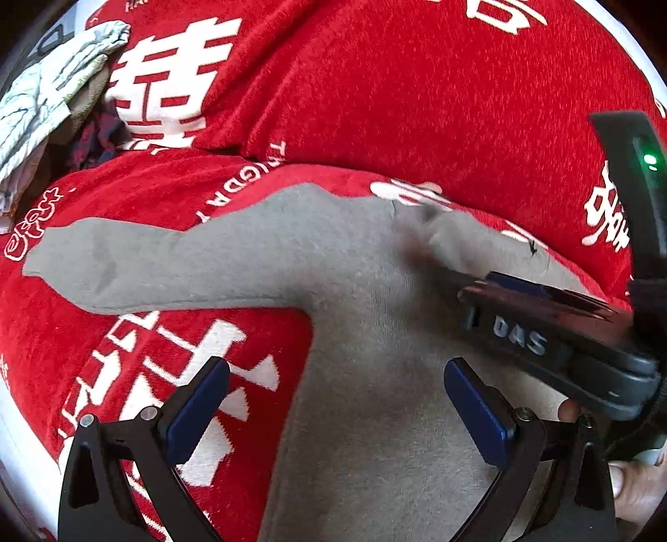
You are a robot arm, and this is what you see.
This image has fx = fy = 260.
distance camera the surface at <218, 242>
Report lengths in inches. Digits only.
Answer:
8
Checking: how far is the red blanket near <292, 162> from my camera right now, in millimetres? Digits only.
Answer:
379
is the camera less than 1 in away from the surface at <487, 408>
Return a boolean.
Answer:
false
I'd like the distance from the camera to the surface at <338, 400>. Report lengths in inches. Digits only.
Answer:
5
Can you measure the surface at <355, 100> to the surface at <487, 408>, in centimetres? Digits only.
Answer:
35
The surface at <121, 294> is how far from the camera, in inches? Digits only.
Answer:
6
